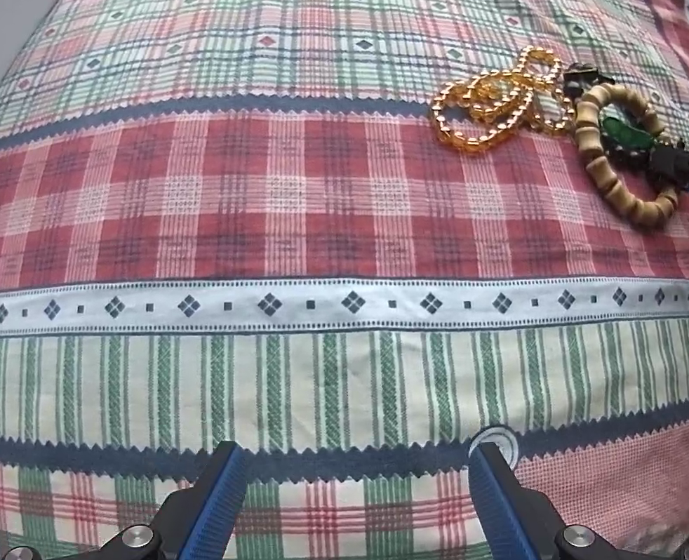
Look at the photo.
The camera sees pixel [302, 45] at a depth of 22 centimeters.
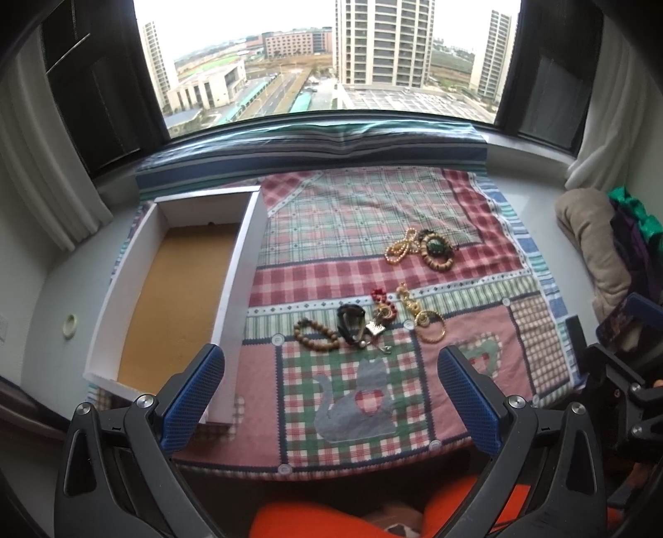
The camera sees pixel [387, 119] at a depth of 69 centimeters.
